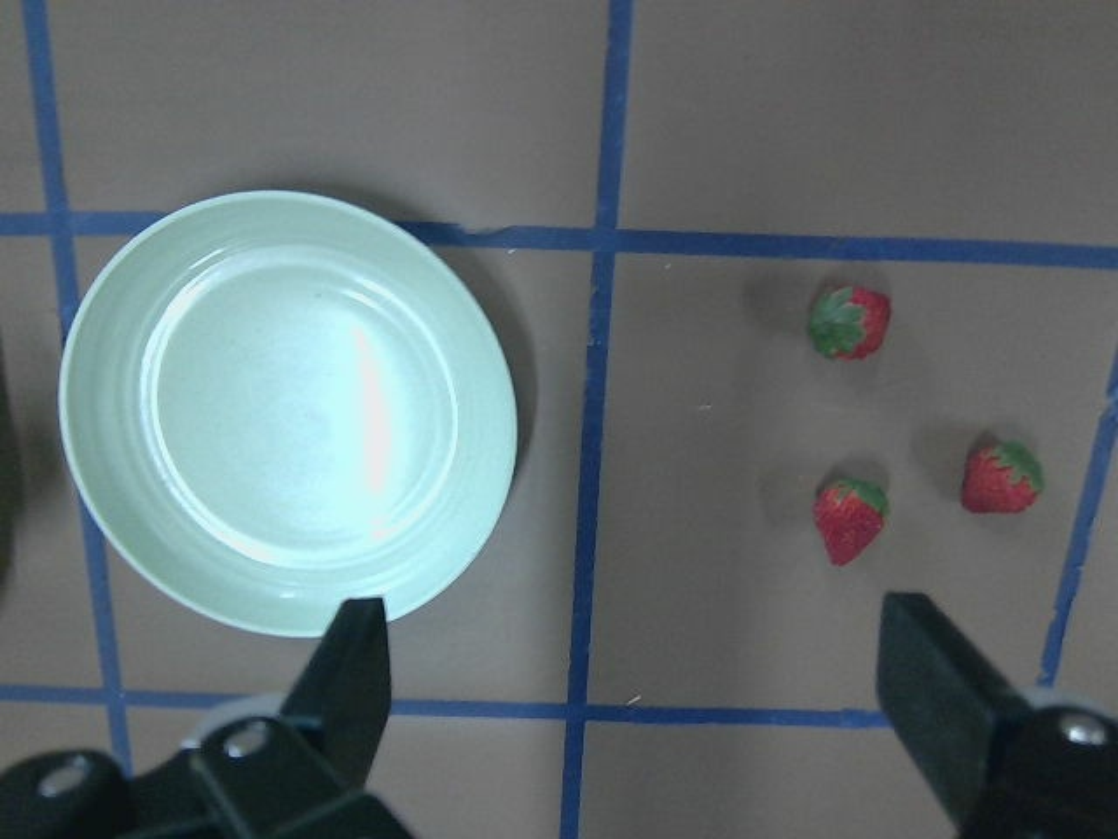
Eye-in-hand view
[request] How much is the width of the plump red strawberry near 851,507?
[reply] 34 millimeters.
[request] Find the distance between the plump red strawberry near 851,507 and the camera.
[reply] 365 millimeters.
